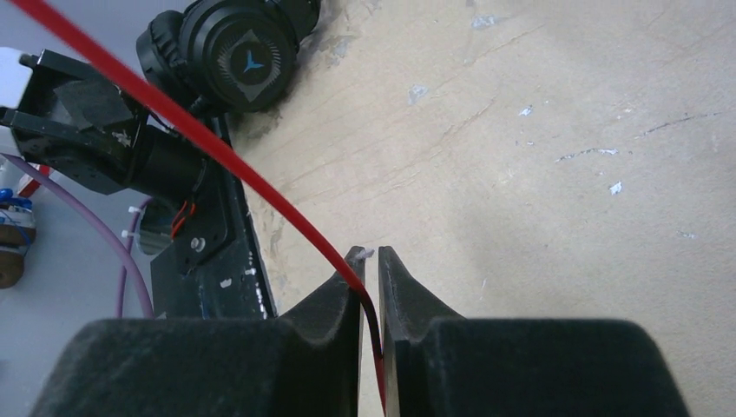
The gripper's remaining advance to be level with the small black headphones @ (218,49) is 21.4 centimetres.
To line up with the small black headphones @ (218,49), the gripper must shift left.
